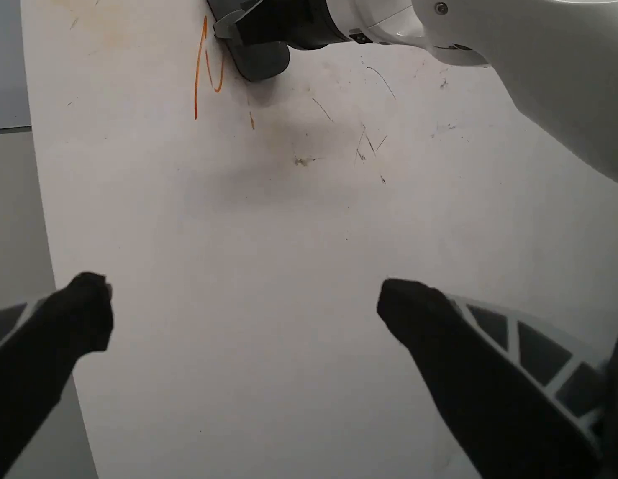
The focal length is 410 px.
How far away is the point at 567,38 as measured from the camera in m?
0.175

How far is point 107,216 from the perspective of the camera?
0.340 m

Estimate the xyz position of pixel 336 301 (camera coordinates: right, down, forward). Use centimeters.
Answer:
(3.4, 7.4, 49.8)

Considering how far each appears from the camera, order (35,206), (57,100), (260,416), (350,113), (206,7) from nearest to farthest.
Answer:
1. (57,100)
2. (206,7)
3. (260,416)
4. (350,113)
5. (35,206)

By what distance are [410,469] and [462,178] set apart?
427 millimetres

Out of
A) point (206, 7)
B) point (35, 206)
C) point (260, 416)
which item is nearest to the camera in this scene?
point (206, 7)

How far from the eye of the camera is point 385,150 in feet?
1.722

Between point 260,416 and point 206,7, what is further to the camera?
point 260,416

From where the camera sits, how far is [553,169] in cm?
76.6

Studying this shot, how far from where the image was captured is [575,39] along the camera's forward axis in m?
0.174

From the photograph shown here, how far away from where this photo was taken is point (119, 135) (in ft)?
1.110

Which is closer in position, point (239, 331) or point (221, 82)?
point (221, 82)

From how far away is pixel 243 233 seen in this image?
1.382 ft

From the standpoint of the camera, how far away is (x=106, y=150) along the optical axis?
333 millimetres

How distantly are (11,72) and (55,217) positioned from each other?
35.4cm

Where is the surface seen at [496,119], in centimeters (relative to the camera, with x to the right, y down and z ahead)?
(30.8, -18.8, 65.5)

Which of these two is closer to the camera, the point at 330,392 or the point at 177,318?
the point at 177,318

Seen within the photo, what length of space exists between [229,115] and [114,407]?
0.302 m

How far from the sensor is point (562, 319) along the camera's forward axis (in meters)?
0.821

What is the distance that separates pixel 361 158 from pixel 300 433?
33.2cm

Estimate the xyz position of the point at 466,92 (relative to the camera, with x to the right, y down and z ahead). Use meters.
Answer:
(0.244, -0.217, 0.608)

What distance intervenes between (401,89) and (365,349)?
338mm

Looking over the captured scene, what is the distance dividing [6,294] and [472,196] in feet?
2.316
